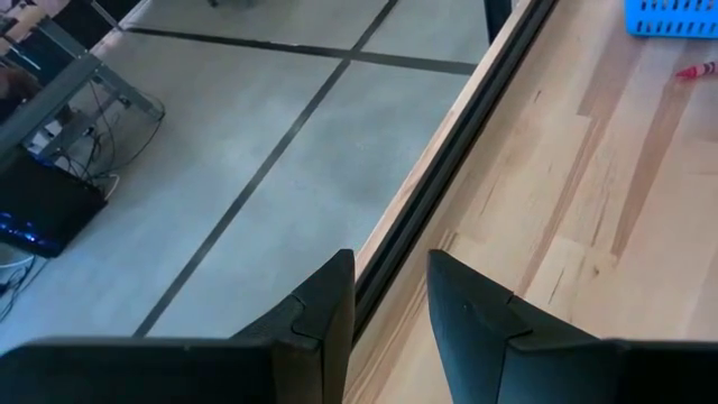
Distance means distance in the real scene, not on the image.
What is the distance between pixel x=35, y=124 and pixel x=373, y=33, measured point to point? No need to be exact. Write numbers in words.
Two hundred four centimetres
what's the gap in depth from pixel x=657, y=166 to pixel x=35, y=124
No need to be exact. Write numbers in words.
One hundred eighty-three centimetres
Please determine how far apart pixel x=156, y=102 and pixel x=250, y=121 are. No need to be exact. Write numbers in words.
One hundred fourteen centimetres
